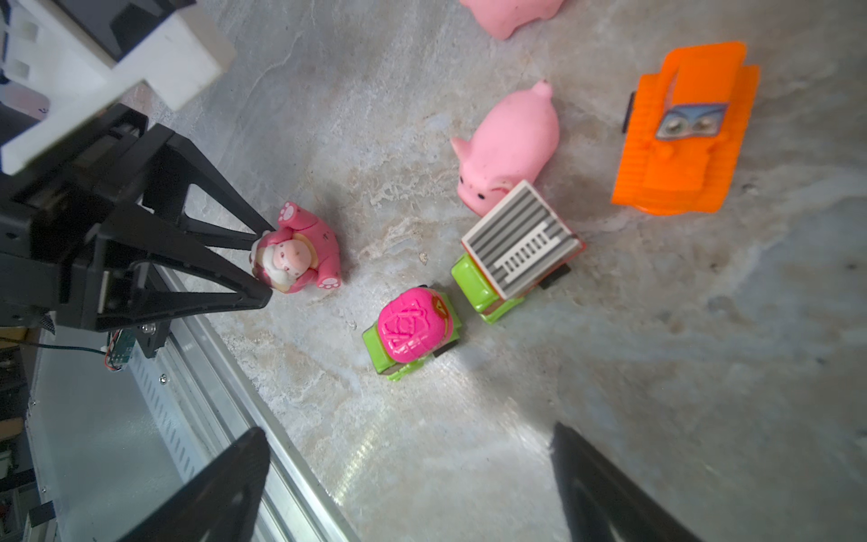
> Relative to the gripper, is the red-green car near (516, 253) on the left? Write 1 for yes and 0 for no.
0
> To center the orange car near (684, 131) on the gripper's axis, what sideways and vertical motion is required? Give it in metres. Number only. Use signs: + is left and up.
[-0.079, 0.082]
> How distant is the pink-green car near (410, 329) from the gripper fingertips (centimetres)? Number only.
4.0
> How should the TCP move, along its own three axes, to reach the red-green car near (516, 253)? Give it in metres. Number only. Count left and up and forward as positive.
[-0.036, 0.047, 0.030]
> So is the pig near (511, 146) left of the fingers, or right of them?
right
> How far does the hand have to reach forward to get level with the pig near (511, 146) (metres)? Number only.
0.058
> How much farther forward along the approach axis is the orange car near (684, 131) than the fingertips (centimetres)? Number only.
3.1
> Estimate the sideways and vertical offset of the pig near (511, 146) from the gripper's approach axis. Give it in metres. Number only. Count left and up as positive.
[-0.039, 0.076]
